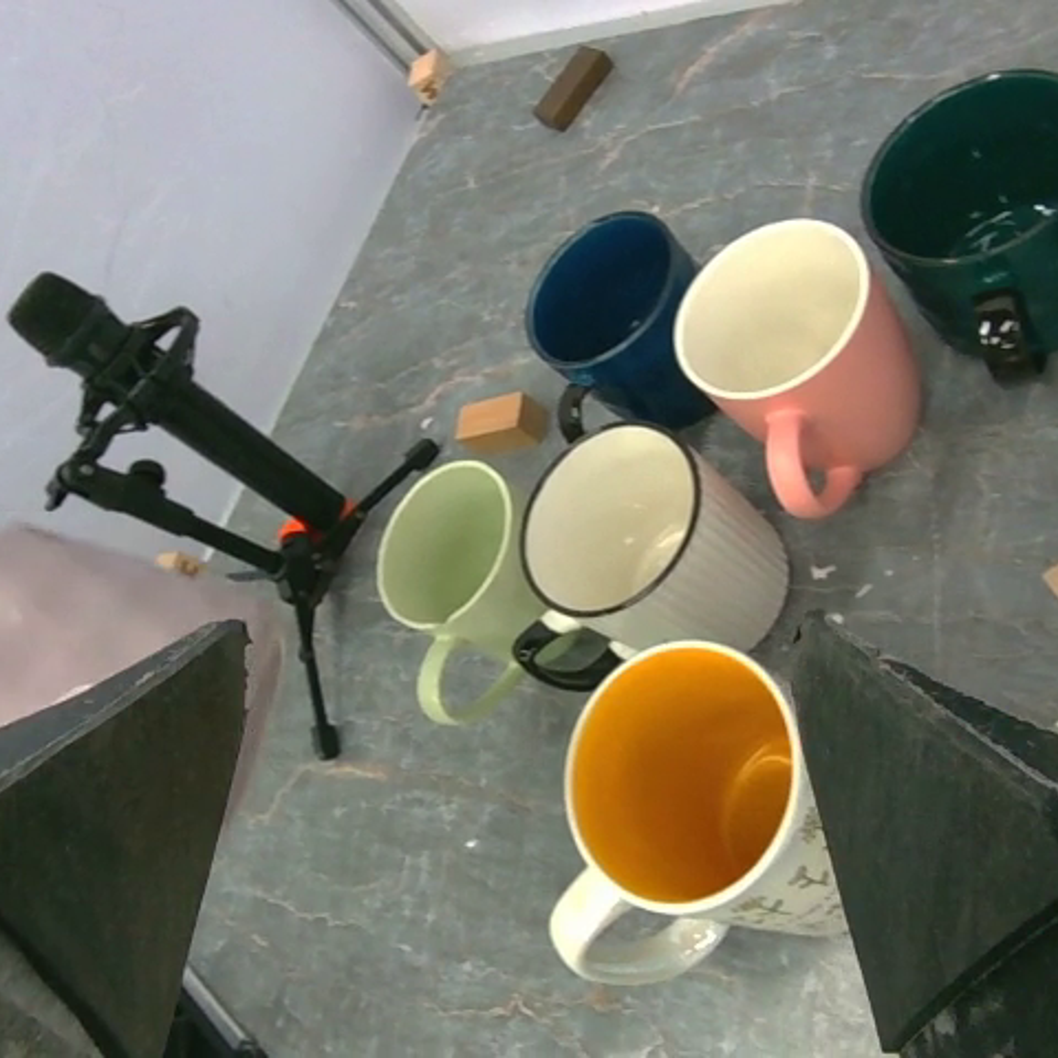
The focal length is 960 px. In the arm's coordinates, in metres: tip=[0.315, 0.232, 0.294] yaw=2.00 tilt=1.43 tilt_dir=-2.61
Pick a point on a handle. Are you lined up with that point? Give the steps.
Handle: at (646, 959)
Spot straight below the gripper: (981, 882)
Error right in the image ≈ -0.117 m
Error up in the image ≈ -0.023 m
Image right, in the arm's axes = (cos(yaw), sin(yaw)) = (cos(2.00), sin(2.00)) = (-0.416, 0.909)
Image up, in the arm's axes = (-sin(yaw), cos(yaw)) = (-0.909, -0.416)
Move = error right * image right + error up * image up = -0.117 * (-0.416, 0.909) + (-0.023) * (-0.909, -0.416) = (0.070, -0.097) m
Target = tip + move = (0.315, 0.232) + (0.070, -0.097) = (0.385, 0.135) m
Length of the move = sqrt(0.070^2 + (-0.097)^2) = 0.120 m
Lined up (within 0.02 m)? 0.120 >= 0.02, so no
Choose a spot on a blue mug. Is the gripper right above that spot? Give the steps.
Blue mug: at (620, 270)
Spot straight below the gripper: (981, 882)
Error right in the image ≈ -0.099 m
Error up in the image ≈ 0.310 m
Image right, in the arm's axes = (cos(yaw), sin(yaw)) = (cos(2.00), sin(2.00)) = (-0.416, 0.909)
Image up, in the arm's axes = (-sin(yaw), cos(yaw)) = (-0.909, -0.416)
Move = error right * image right + error up * image up = -0.099 * (-0.416, 0.909) + 0.310 * (-0.909, -0.416) = (-0.241, -0.219) m
Target = tip + move = (0.315, 0.232) + (-0.241, -0.219) = (0.074, 0.013) m
Length of the move = sqrt((-0.241)^2 + (-0.219)^2) = 0.326 m
Lined up (within 0.02 m)? 0.326 >= 0.02, so no
